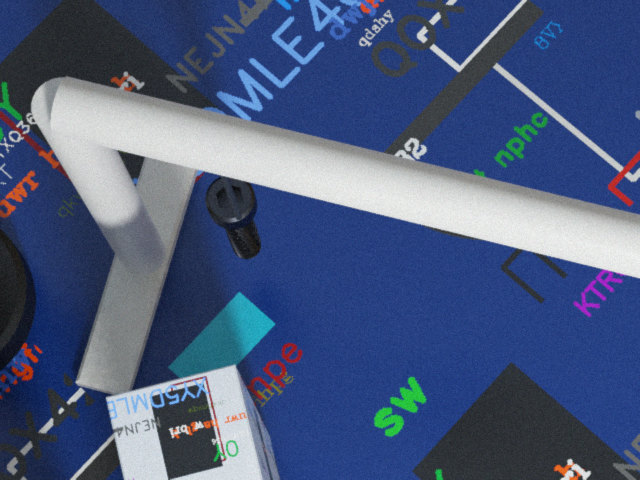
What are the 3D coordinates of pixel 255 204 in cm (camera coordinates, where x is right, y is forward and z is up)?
(-3.2, 100.2, 1.8)

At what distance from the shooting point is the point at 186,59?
117.2 cm

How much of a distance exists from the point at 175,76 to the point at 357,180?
331 mm

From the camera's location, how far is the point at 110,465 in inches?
43.72

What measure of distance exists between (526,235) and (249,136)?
0.414 feet

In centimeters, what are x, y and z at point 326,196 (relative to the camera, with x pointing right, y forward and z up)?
(0.3, 87.0, 1.9)

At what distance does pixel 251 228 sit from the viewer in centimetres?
103.8

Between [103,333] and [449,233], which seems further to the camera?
[103,333]

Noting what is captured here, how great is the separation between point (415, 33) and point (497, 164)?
0.303ft

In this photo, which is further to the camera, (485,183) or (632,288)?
(632,288)

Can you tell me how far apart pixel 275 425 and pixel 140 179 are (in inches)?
6.28

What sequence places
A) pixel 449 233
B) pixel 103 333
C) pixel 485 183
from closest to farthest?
pixel 485 183 → pixel 449 233 → pixel 103 333

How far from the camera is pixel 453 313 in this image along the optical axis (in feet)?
3.681

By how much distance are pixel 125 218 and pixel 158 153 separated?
151 millimetres

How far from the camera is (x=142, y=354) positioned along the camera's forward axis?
112.4cm

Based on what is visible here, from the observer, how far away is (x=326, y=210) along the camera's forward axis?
44.98 inches

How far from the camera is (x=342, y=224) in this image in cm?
114.0

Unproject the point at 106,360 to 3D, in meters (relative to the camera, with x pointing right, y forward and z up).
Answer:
(-0.118, 1.114, -0.066)

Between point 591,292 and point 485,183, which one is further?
point 591,292

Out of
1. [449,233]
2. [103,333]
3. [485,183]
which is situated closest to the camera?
[485,183]

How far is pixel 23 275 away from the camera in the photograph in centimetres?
111.0

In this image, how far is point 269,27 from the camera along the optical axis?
117.4cm

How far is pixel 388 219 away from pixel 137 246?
0.151m
